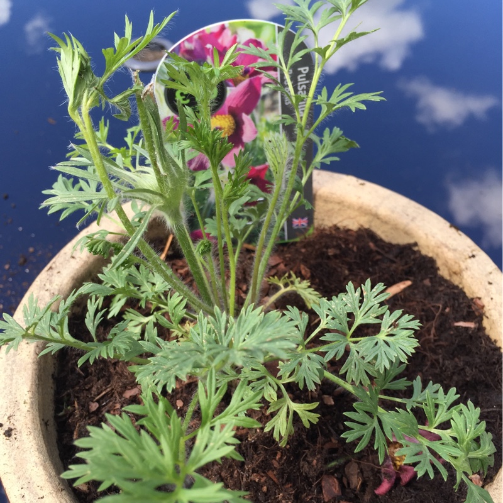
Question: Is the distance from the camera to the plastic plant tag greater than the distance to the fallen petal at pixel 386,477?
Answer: Yes

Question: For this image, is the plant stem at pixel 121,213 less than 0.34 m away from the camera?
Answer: Yes

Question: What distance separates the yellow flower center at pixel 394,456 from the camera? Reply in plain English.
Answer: 0.31 m, roughly.

